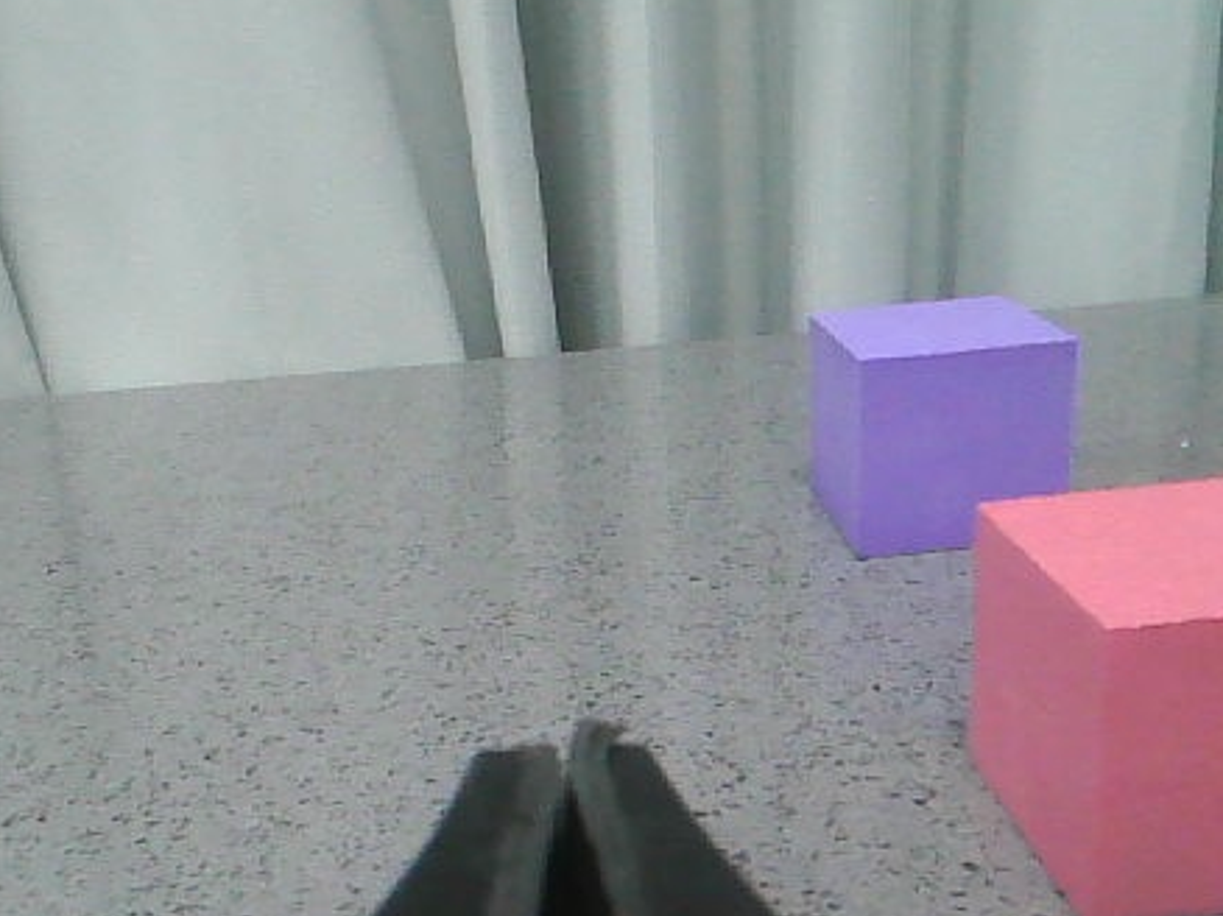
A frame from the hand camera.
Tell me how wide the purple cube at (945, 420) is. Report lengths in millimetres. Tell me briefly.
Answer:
My estimate is 79 millimetres.
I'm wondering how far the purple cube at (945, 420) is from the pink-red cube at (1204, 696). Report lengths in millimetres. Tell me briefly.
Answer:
It's about 166 millimetres.
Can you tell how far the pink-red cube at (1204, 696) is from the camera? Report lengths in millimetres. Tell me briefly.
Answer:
It's about 225 millimetres away.
